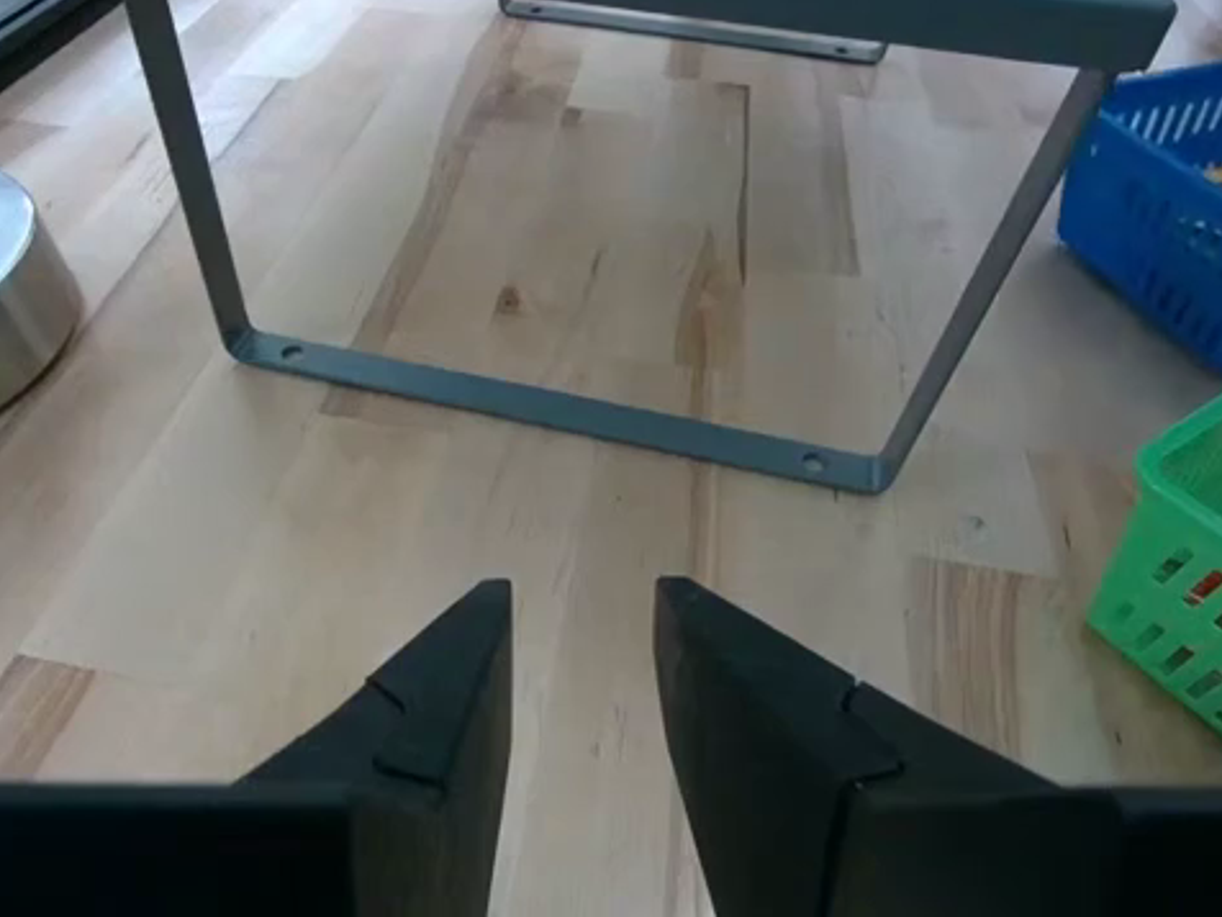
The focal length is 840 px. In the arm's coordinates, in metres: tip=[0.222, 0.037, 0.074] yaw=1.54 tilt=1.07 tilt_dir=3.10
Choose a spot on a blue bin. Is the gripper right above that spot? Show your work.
Blue bin: pixel (1220, 276)
Where the gripper would land: (559, 837)
Offset right in the image ≈ 0.223 m
Offset up in the image ≈ 0.167 m
Image right, in the arm's axes = (cos(yaw), sin(yaw)) = (cos(1.54), sin(1.54)) = (0.031, 1.000)
Image up, in the arm's axes = (-sin(yaw), cos(yaw)) = (-1.000, 0.031)
Move = offset right · image right + offset up · image up = 0.223 · (0.031, 1.000) + 0.167 · (-1.000, 0.031) = (-0.160, 0.228) m
Target = tip + move = (0.222, 0.037) + (-0.160, 0.228) = (0.062, 0.265) m
Distance to move = √((-0.160)² + 0.228²) = 0.279 m
Lined up (within 0.02 m)? 0.279 ≥ 0.02, so no
